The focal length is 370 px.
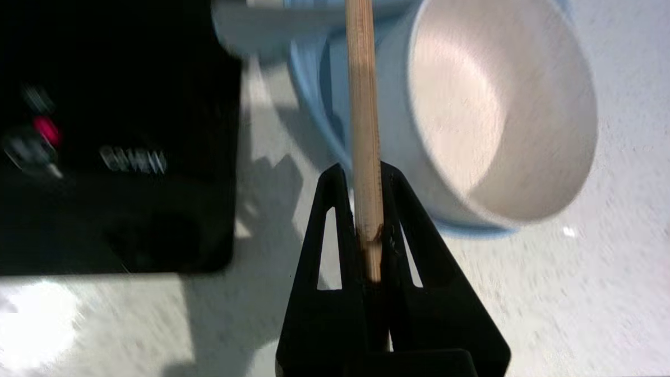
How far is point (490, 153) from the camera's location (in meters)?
0.219

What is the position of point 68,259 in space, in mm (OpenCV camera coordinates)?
(-95, 25, 126)

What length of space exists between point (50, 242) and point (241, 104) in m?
0.092

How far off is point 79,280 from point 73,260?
0.40 inches

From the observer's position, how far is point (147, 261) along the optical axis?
0.137 m

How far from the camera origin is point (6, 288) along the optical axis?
124 mm

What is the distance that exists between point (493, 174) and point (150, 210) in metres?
0.181

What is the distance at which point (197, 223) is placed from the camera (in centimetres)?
14.6

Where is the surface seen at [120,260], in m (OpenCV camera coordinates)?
(-0.081, 0.027, 0.133)

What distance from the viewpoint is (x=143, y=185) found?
14.1cm

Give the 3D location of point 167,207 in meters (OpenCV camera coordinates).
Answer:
(-0.067, 0.008, 0.143)

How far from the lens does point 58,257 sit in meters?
0.125

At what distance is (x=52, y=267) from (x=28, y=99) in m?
0.063

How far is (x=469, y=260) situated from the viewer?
0.215m

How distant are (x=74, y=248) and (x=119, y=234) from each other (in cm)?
1.5

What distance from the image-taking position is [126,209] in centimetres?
13.7

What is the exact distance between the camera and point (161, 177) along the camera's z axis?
0.144 meters
